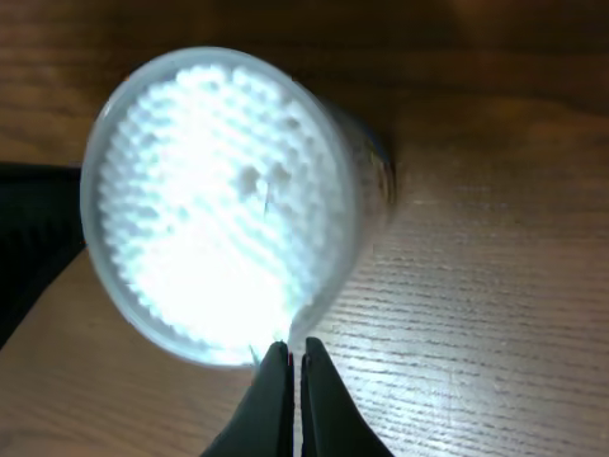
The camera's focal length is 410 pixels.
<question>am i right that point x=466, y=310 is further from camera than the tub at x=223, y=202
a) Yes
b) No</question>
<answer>a) Yes</answer>
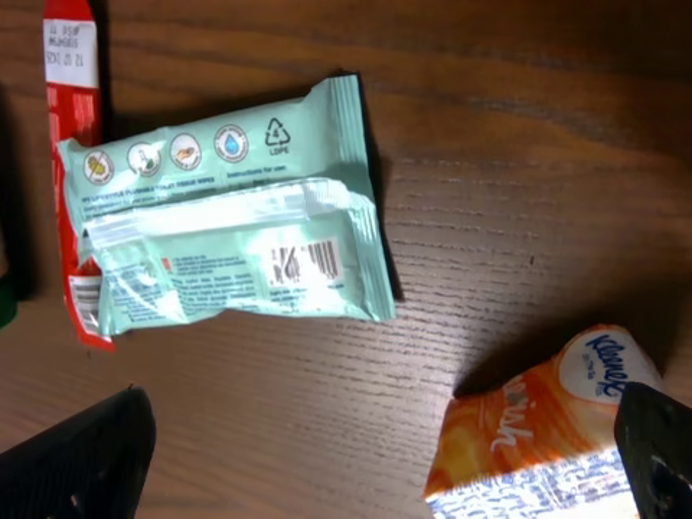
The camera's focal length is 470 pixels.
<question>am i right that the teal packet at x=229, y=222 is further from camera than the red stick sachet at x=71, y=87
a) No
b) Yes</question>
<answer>a) No</answer>
